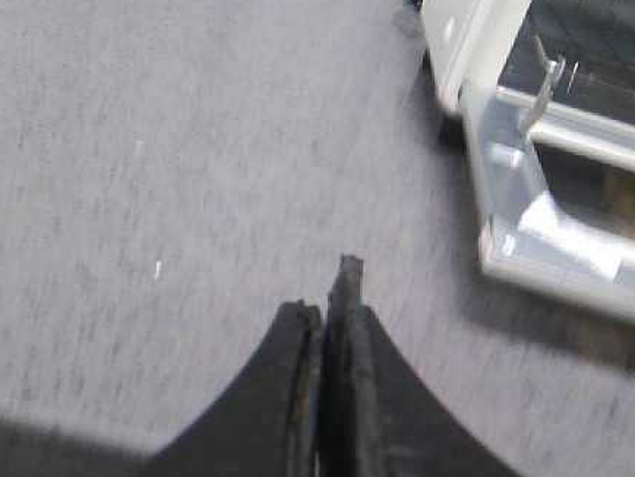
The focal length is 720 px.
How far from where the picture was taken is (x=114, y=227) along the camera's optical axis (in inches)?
10.24

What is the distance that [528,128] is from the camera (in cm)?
34.0

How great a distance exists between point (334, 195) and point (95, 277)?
12.5cm

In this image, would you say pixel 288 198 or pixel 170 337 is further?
pixel 288 198

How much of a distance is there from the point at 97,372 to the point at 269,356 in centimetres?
11.5

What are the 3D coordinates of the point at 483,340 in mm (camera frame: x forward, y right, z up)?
(264, 61, -37)

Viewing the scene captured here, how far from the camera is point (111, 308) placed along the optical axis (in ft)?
0.738

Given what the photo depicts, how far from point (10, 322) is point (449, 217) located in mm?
202

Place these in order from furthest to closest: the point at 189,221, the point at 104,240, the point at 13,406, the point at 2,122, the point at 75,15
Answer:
the point at 75,15, the point at 2,122, the point at 189,221, the point at 104,240, the point at 13,406

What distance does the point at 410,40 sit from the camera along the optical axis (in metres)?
0.599

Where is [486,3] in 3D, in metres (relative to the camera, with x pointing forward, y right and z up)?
(0.352, 0.085, 0.118)

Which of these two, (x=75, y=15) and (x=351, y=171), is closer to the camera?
(x=351, y=171)

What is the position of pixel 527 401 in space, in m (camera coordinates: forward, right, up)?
(0.242, 0.070, -0.054)

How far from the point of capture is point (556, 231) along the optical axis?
268mm

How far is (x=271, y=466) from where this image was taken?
0.072m

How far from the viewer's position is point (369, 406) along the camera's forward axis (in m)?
0.087

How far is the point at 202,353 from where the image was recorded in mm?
219

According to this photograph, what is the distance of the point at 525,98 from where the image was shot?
37.9 centimetres

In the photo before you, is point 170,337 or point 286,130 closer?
point 170,337

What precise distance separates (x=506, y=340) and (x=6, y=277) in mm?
173

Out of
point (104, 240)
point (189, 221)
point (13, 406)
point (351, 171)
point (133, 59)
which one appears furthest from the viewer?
point (133, 59)

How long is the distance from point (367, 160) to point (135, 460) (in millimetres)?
220

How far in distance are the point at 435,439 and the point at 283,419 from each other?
17 millimetres
